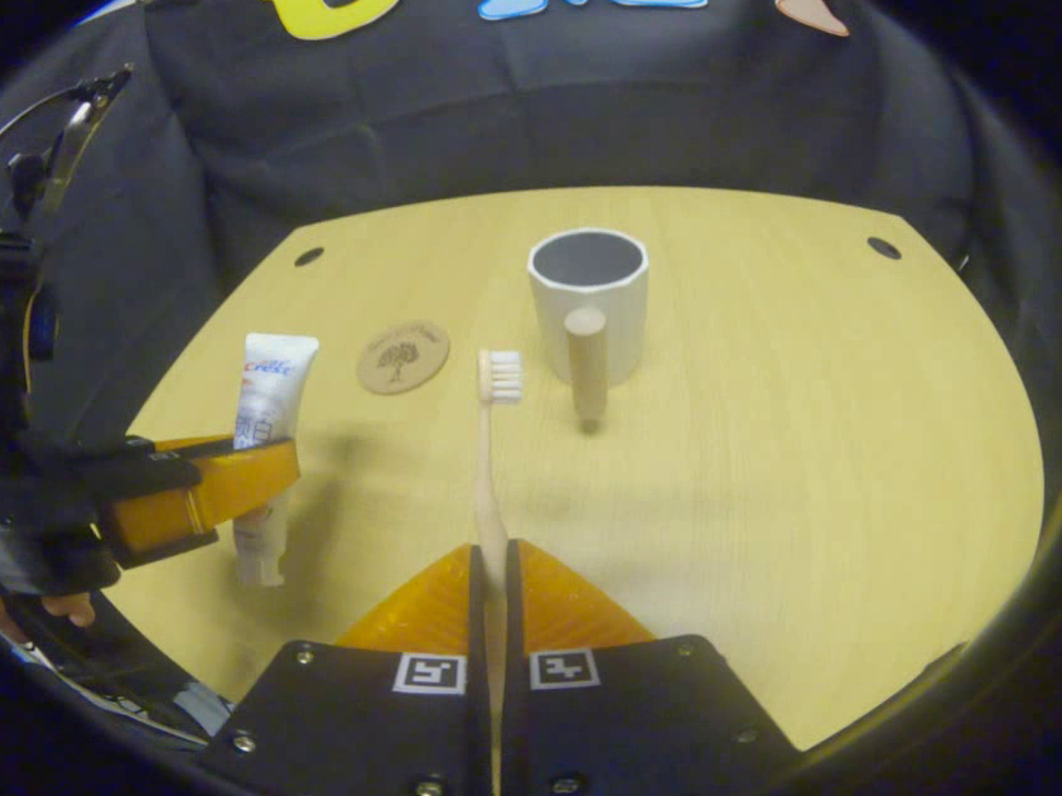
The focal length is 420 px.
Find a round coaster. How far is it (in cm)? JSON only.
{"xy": [406, 352], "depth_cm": 30.4}
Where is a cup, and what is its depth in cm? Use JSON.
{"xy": [585, 260], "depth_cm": 24.0}
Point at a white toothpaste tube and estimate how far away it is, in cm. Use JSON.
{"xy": [266, 390], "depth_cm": 16.7}
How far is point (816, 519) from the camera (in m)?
0.154
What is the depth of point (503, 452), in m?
0.229
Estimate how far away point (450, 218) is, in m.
0.502
